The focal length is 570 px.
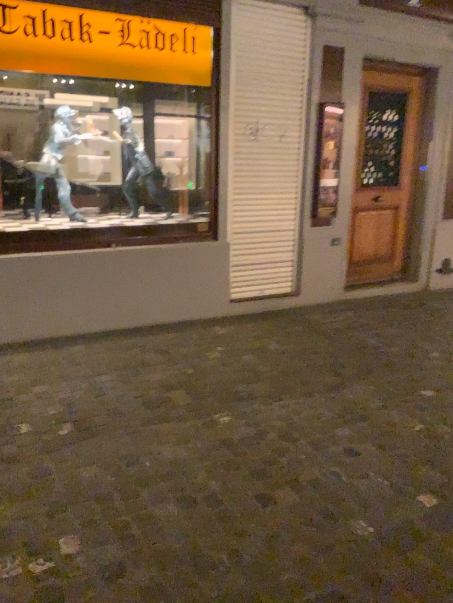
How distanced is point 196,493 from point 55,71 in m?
3.04

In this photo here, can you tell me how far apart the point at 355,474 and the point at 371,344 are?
189 centimetres

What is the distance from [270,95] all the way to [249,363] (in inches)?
94.1

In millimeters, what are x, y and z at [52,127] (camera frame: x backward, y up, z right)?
(-4310, 1339, -1331)

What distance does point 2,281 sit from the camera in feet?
13.0

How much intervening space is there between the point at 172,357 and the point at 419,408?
165 centimetres

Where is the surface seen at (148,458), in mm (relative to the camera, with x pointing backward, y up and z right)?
(-2703, -749, -371)

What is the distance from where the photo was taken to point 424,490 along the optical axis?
8.43 ft

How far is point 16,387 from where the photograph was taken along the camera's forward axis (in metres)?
3.37

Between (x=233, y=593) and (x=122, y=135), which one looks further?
(x=122, y=135)

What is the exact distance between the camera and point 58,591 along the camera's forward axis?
191cm

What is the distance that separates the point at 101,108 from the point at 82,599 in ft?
11.9

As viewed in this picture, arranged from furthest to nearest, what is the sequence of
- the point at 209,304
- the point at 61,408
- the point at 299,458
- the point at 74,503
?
1. the point at 209,304
2. the point at 61,408
3. the point at 299,458
4. the point at 74,503

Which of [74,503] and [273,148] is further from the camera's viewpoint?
[273,148]

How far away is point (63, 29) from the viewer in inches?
152

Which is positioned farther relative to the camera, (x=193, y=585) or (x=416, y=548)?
(x=416, y=548)

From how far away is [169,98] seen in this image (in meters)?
4.59

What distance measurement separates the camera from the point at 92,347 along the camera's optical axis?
13.4ft

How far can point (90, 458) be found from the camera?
2.67 meters

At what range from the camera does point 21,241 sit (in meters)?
4.09

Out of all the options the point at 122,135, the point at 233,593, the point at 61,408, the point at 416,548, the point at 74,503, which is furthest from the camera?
the point at 122,135

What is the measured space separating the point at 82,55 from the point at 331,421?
3.02 metres

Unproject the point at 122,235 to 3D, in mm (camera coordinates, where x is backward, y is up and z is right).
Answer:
(-4469, 520, -828)
